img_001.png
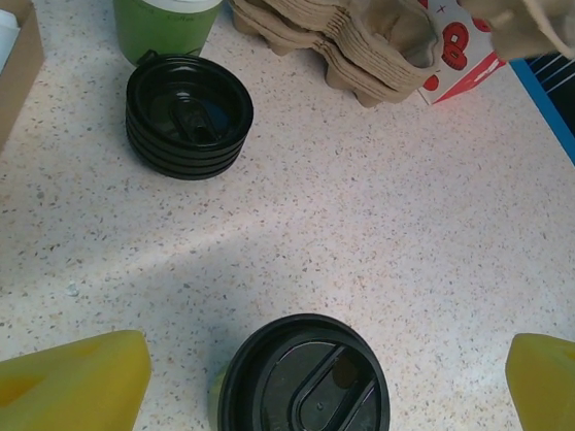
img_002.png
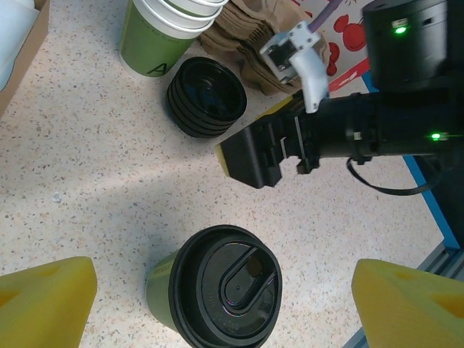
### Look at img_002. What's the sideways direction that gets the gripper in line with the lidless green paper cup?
left

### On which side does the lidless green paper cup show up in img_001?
left

